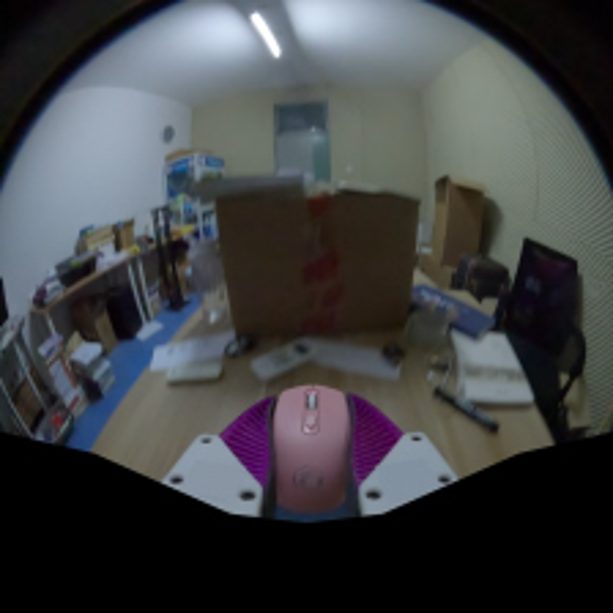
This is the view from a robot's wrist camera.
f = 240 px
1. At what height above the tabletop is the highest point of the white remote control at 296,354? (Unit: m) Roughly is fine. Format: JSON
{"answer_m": 0.02}
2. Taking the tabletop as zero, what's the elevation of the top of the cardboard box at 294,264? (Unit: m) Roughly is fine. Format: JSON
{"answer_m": 0.31}
